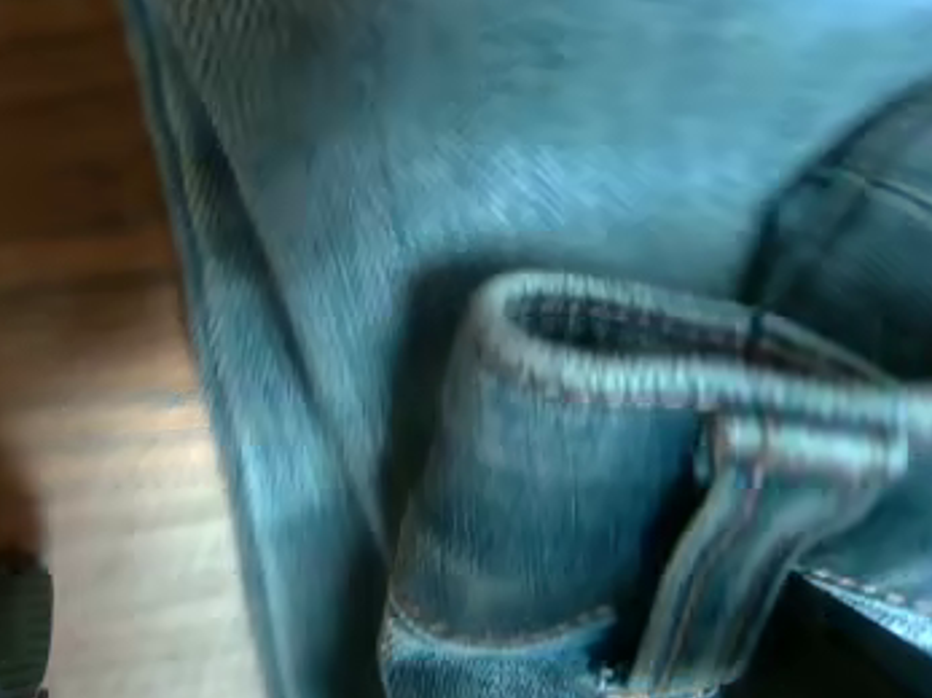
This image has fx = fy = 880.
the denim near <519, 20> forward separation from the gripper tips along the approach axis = 0.017 meters
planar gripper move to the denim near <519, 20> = 0.013 meters right, 0.058 meters up
